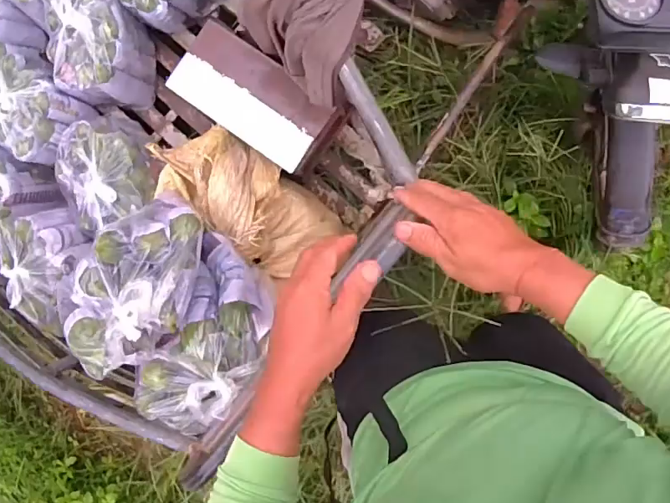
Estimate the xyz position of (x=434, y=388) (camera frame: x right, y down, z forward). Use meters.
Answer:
(0.107, 0.154, 0.556)

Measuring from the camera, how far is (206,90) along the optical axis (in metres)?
0.890

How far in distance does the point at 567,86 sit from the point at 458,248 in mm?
752

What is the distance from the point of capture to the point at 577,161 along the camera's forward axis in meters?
1.108

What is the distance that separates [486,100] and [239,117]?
58.4cm

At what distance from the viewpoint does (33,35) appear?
3.252 feet

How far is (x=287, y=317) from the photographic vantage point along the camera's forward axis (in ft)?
1.499

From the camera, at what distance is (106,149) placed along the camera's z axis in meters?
0.883

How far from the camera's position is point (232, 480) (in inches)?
16.74

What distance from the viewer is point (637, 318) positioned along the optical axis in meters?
0.380

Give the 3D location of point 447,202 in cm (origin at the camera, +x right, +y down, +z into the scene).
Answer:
(10.9, -4.8, 49.1)

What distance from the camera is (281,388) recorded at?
17.25 inches

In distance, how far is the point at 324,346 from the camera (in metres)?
0.447

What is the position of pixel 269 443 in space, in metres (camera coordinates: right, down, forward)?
(-0.062, 0.168, 0.429)

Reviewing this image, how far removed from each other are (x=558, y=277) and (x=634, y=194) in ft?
1.857

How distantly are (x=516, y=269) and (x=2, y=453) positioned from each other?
1.693 meters
